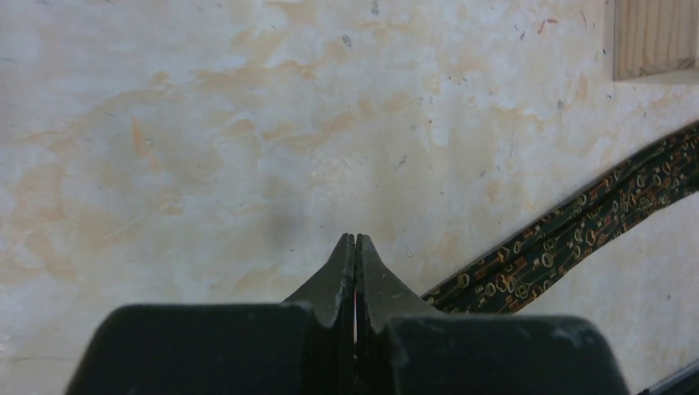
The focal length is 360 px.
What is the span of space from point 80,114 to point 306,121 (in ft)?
0.293

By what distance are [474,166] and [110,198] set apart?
19.0cm

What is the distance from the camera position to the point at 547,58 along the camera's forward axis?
24.0cm

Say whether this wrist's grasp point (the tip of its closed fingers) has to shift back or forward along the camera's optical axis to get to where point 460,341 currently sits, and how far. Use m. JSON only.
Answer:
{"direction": "back", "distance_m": 0.117}

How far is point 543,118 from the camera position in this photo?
24.3 cm

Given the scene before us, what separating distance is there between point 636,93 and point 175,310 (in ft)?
1.211

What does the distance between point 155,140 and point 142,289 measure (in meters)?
0.062

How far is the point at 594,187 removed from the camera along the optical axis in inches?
10.62

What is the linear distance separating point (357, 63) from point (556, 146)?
0.162 metres

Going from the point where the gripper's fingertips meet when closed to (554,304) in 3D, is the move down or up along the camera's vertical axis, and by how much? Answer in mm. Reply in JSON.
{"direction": "down", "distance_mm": 61}

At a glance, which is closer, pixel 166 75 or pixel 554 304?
pixel 166 75

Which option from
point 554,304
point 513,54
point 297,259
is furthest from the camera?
point 554,304

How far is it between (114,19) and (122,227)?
0.266ft

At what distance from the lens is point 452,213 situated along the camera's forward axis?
21.5cm

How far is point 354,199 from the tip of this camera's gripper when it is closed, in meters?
0.041

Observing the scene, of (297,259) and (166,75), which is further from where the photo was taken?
(297,259)

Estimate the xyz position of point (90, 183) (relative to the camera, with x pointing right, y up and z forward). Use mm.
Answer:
(-103, 5, 136)

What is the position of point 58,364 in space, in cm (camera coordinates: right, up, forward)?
(-11.6, -6.5, 13.7)

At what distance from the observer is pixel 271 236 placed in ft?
0.554

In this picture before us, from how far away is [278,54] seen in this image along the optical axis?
0.163 metres

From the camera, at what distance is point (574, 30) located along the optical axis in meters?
0.249

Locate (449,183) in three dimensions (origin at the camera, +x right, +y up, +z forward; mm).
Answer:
(56, 8, 212)

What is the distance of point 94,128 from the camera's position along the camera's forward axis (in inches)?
5.33

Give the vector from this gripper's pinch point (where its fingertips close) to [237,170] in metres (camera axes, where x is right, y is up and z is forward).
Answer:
(-0.053, 0.031, 0.010)

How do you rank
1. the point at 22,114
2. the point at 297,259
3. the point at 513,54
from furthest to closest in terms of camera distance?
1. the point at 513,54
2. the point at 297,259
3. the point at 22,114

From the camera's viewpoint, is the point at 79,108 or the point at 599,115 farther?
the point at 599,115

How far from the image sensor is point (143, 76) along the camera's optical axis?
141mm
